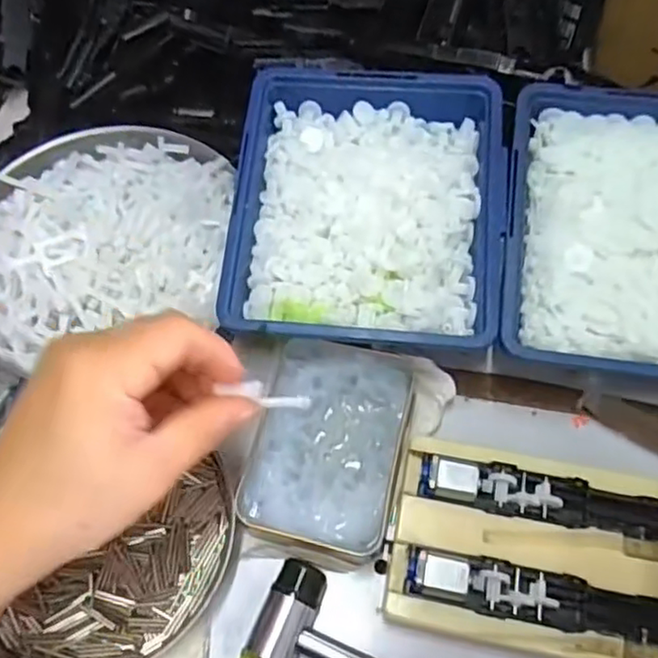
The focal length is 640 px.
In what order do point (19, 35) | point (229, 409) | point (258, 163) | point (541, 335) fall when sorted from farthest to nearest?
point (19, 35), point (258, 163), point (541, 335), point (229, 409)

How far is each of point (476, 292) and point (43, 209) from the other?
0.878 feet

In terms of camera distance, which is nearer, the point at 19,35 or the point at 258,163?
the point at 258,163

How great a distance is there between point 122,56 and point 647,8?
0.33 metres

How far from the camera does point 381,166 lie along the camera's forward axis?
364mm

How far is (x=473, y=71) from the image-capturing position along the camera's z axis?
1.237 feet

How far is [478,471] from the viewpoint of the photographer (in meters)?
0.31

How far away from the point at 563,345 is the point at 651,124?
14.1 centimetres

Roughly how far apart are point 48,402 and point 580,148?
300mm

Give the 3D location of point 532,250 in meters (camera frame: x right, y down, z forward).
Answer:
(0.111, -0.043, 0.349)

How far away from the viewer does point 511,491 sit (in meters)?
0.31

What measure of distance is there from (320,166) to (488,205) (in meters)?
0.10

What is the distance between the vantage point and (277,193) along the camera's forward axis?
364 millimetres

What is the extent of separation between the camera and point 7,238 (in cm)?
38.3

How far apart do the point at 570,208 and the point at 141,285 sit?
24.7 cm

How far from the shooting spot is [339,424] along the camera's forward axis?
1.162ft

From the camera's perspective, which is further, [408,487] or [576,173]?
[576,173]

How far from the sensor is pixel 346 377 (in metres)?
0.36

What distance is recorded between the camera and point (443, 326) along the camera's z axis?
326 millimetres

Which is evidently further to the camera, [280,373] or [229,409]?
[280,373]

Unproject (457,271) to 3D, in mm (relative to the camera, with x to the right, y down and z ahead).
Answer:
(69, -31, 344)

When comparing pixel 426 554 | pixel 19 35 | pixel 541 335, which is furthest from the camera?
pixel 19 35

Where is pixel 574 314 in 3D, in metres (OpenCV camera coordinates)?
(0.128, -0.008, 0.333)
